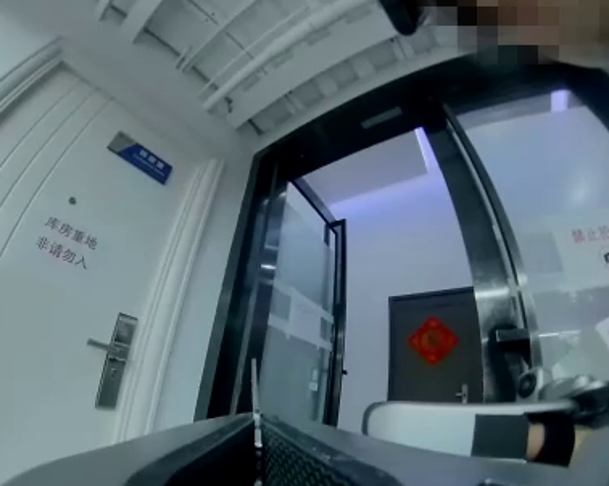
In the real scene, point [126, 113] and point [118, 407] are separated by 119.8 centimetres, point to point.
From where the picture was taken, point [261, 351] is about 88.4 centimetres away.
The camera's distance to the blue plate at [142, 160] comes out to 89.1 centimetres.
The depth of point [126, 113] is 86.7 centimetres.
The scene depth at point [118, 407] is 51.2 centimetres.
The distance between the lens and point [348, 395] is 287.2 centimetres.
